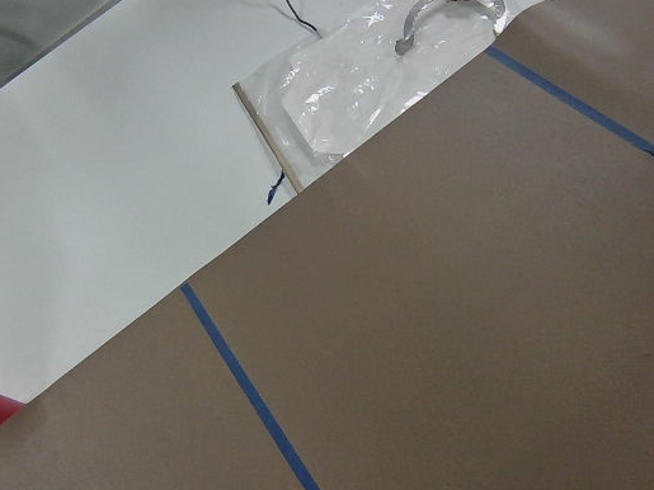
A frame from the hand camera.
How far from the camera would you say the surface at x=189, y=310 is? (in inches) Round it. Approximately 23 in.
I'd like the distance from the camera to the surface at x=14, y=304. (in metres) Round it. Somewhere near 0.78 m.
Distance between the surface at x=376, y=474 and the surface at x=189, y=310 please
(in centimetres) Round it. Estimated: 24 cm.
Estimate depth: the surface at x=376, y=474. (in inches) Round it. 18 in from the camera.
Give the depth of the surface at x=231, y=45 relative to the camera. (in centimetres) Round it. About 92 cm from the camera.
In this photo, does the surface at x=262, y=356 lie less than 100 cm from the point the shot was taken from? yes
